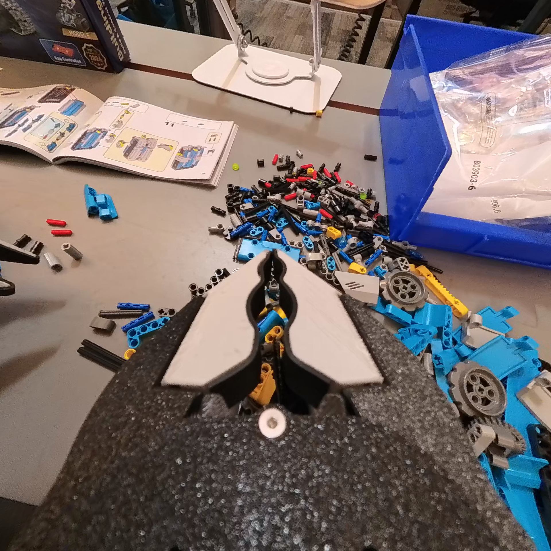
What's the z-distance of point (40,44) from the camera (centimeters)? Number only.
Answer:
34.2
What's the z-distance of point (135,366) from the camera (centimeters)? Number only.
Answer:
6.8
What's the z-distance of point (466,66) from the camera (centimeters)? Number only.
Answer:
25.5
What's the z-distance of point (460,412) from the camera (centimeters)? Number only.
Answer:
16.3
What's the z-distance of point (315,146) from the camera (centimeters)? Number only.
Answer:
31.5
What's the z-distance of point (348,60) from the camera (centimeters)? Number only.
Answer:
201.9
